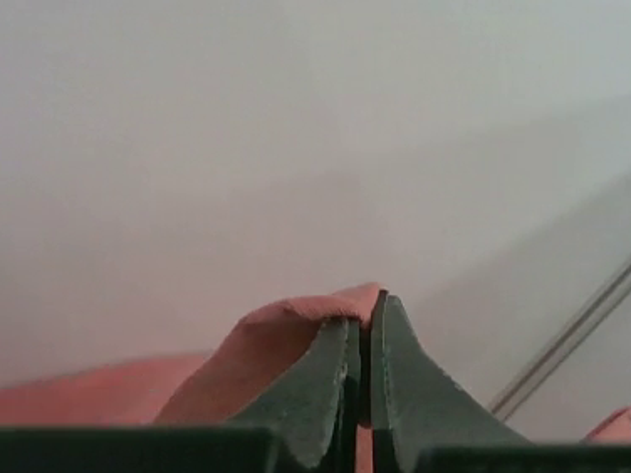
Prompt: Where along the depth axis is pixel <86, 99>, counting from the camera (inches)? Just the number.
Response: 15.8

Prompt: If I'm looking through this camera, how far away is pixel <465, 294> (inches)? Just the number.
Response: 29.3

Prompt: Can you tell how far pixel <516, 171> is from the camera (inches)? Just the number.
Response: 24.9

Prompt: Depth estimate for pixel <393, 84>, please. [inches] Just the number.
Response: 19.5

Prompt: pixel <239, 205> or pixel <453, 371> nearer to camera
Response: pixel <239, 205>

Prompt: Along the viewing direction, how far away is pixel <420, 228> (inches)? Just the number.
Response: 24.7

